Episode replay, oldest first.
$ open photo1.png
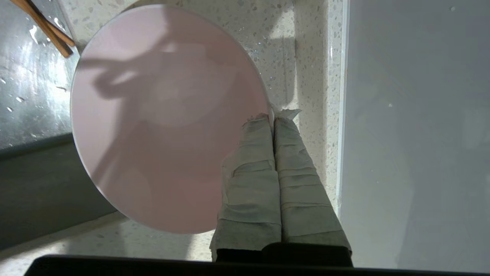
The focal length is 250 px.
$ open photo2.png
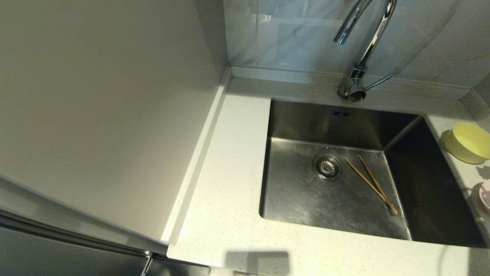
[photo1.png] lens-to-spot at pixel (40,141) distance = 34 cm
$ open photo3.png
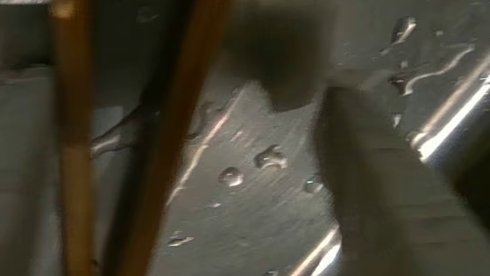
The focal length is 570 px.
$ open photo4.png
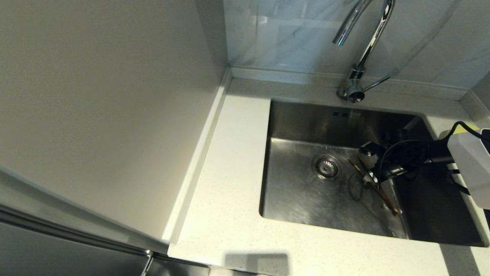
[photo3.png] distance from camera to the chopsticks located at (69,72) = 12 cm
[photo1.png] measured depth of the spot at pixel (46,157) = 33 cm
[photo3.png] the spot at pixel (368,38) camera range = 14 cm
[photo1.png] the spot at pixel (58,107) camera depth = 33 cm
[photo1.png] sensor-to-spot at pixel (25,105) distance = 32 cm
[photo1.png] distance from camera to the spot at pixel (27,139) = 33 cm
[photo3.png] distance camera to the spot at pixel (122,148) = 13 cm
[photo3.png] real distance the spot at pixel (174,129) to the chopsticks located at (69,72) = 3 cm
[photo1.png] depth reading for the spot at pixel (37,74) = 32 cm
